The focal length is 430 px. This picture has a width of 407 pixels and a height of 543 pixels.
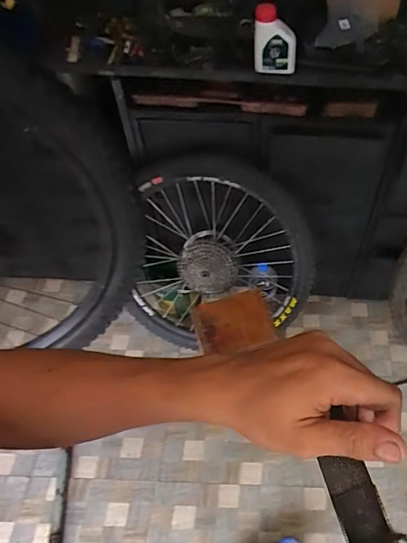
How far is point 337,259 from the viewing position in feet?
4.834

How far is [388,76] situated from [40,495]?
150.8cm

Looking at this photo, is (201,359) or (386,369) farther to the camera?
(386,369)

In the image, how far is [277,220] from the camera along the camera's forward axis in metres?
1.308

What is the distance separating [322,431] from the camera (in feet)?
0.835

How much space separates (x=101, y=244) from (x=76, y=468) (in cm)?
74.4

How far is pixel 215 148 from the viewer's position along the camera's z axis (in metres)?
1.260

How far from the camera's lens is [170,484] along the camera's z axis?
1306 mm

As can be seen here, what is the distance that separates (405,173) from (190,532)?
1.219m

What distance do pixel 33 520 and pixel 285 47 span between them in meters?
1.437

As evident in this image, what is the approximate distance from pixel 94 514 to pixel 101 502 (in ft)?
0.117

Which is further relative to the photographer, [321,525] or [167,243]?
[167,243]

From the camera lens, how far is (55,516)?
127.9cm

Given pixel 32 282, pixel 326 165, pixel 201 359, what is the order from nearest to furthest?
1. pixel 201 359
2. pixel 326 165
3. pixel 32 282

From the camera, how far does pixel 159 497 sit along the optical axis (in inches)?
50.51

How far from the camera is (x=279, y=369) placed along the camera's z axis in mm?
283

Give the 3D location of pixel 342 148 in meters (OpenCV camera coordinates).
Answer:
(0.395, -0.336, 1.202)

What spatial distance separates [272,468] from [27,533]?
728 millimetres

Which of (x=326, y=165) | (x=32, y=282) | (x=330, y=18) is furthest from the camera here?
(x=32, y=282)

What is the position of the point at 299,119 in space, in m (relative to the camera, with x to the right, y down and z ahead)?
(0.264, -0.396, 1.175)

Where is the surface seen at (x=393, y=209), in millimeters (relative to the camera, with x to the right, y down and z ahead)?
(593, -191, 1291)

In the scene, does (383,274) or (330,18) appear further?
(383,274)

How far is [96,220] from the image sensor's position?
152.3 centimetres
